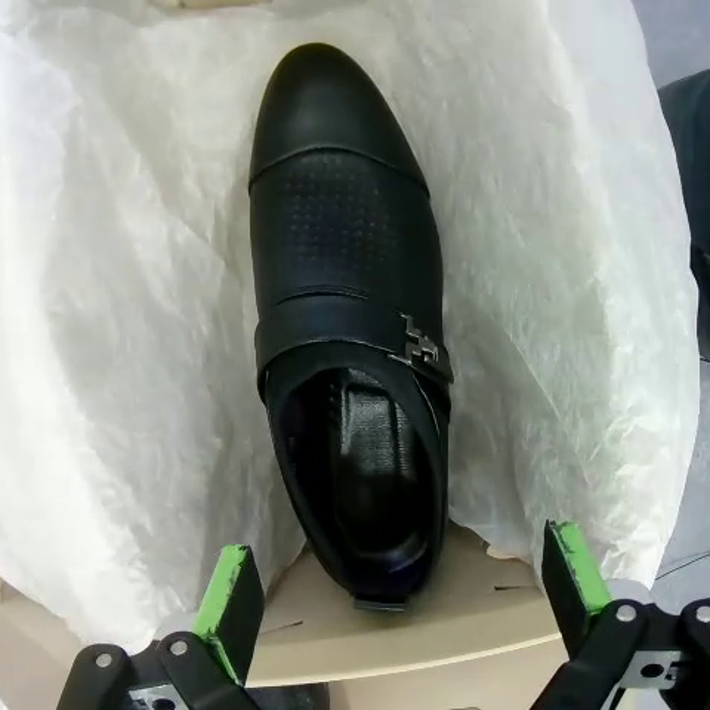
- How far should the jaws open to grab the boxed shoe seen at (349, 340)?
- around 8.1 centimeters
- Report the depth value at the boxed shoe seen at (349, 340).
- around 20.4 centimeters
